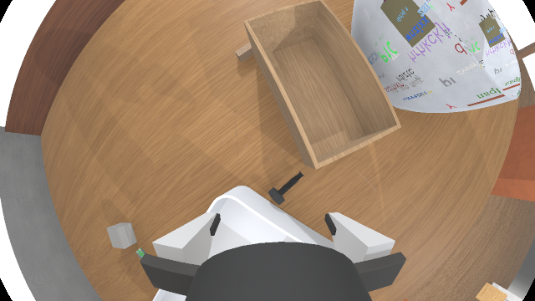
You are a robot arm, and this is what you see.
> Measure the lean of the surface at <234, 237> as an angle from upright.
90°.
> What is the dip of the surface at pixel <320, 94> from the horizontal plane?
0°.
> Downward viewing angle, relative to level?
84°.
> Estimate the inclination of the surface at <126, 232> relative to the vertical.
0°.
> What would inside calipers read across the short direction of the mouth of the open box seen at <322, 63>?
7.5cm.
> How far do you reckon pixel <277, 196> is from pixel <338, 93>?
13.6cm.
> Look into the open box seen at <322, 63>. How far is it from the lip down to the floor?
7.1cm.
